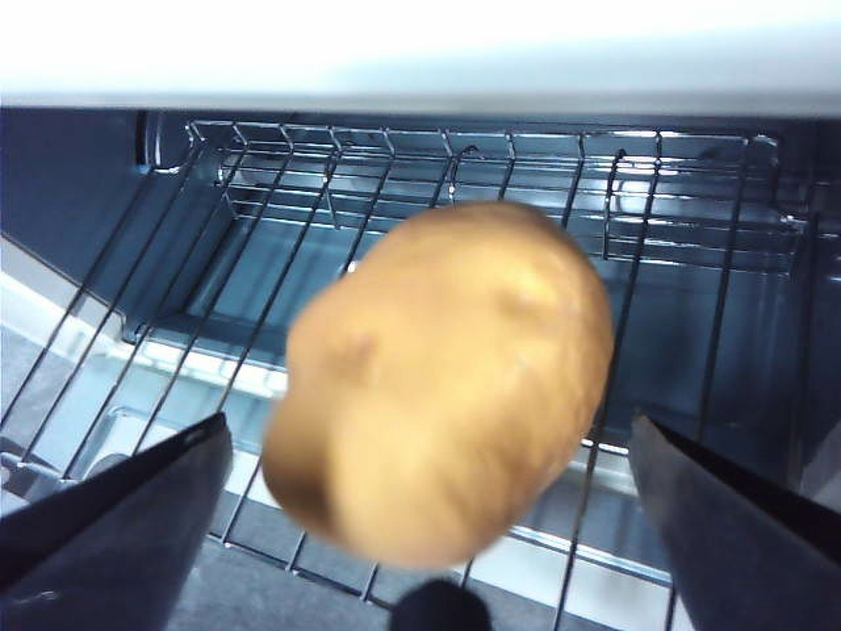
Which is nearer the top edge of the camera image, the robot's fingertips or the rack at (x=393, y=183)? The rack at (x=393, y=183) is nearer the top of the camera image than the robot's fingertips.
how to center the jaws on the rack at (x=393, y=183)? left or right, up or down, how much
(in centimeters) The move is 1.7 centimeters to the left and 2.9 centimeters up.
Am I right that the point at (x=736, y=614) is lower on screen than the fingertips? Yes.
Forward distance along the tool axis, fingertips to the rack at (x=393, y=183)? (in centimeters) 16.5 centimeters forward.
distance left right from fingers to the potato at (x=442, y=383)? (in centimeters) It comes to 0.2 centimeters to the right.
